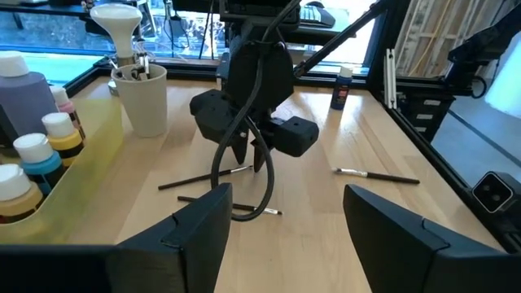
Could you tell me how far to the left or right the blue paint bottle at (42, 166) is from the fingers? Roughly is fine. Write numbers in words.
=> twenty-five centimetres left
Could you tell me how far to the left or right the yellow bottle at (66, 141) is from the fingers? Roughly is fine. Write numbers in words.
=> twenty-five centimetres left
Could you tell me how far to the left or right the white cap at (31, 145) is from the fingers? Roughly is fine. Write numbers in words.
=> twenty-five centimetres left
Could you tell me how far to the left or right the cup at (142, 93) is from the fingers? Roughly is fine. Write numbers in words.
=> twenty centimetres left
